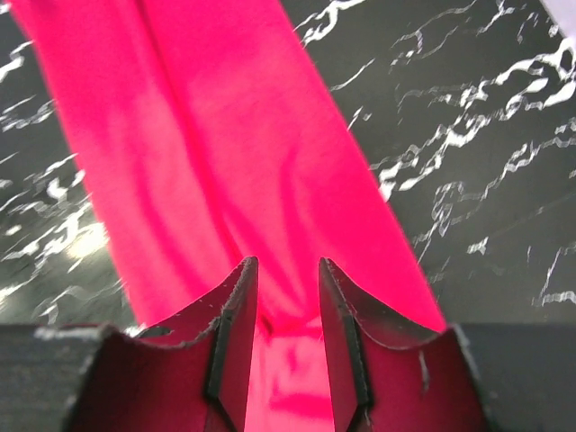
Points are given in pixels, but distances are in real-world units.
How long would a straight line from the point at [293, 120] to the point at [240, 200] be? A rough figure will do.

7 centimetres

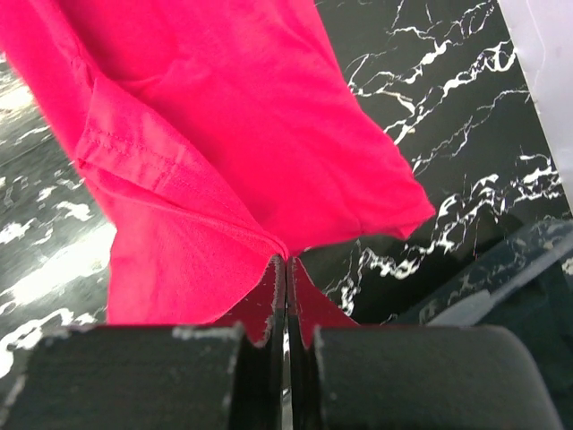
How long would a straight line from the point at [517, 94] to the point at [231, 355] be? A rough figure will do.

41 centimetres

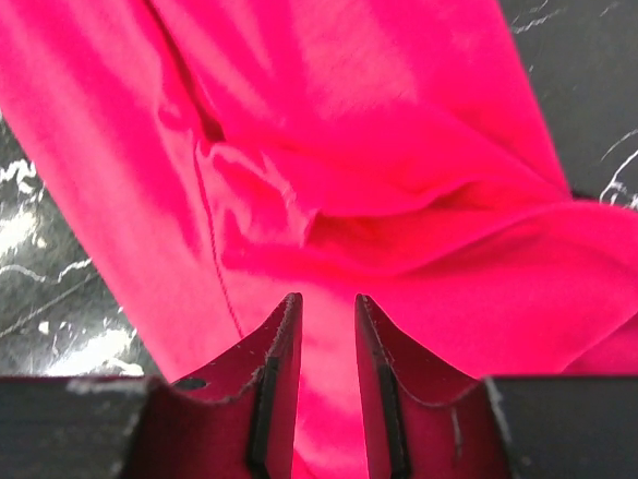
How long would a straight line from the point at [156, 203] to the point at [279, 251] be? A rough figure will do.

6 centimetres

